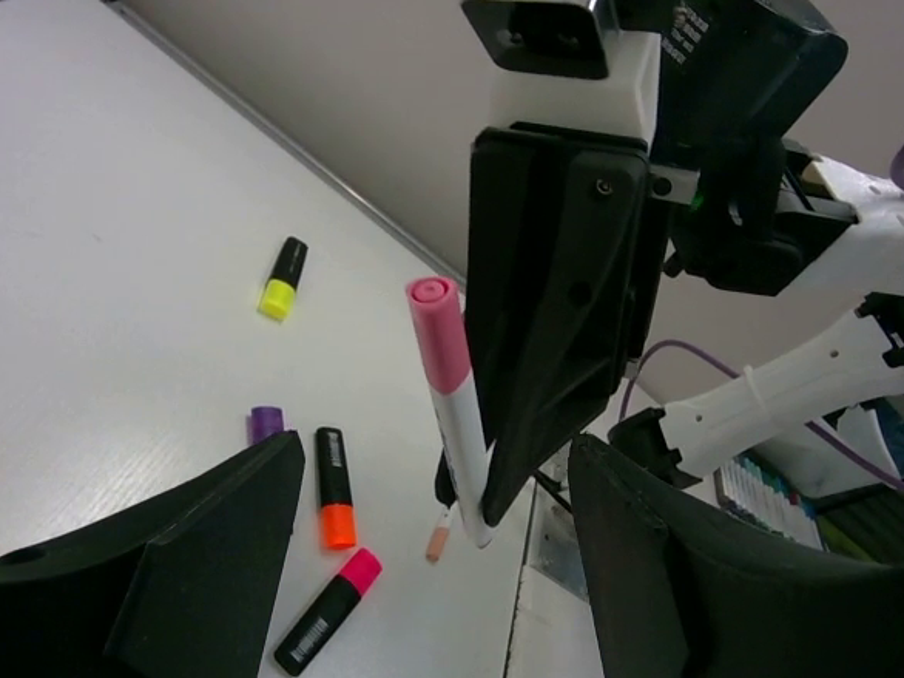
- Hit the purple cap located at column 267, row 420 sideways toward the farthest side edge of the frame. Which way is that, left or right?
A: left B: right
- B
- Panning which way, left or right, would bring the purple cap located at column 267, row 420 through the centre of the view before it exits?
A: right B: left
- B
